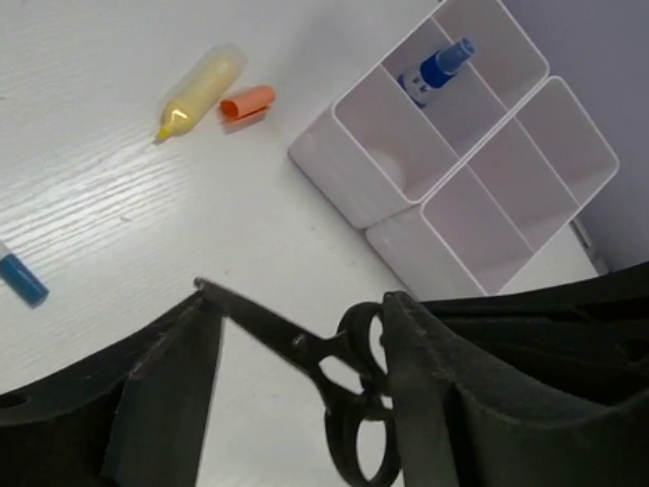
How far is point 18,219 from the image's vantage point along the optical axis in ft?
1.045

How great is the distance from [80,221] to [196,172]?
3.43 inches

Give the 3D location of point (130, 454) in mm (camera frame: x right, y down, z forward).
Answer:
(-28, 31, 79)

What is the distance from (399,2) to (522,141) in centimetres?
23.4

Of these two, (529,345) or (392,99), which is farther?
(392,99)

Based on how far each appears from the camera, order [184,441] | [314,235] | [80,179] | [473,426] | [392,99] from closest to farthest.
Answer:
1. [473,426]
2. [184,441]
3. [80,179]
4. [392,99]
5. [314,235]

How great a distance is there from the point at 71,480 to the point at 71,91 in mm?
348

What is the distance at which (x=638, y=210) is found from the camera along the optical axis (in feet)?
2.012

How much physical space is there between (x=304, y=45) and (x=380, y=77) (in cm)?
11.6

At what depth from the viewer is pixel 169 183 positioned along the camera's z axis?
1.229 feet

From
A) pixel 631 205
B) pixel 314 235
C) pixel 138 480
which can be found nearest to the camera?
pixel 138 480

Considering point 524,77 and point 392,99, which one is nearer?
point 392,99

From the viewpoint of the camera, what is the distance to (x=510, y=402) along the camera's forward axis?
0.072 metres

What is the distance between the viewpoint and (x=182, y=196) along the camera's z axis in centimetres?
37.7

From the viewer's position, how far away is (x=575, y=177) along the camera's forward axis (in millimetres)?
460

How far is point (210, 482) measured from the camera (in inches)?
13.23

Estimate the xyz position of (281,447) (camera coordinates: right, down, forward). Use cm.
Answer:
(-2.9, 13.7, 36.6)

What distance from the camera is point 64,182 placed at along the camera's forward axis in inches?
13.31

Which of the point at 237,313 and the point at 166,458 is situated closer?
the point at 166,458

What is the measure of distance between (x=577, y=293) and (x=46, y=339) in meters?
0.279

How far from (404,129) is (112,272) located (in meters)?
0.228

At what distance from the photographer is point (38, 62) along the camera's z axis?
34.9 cm

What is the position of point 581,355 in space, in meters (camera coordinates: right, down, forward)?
(0.072, 0.031, 0.152)
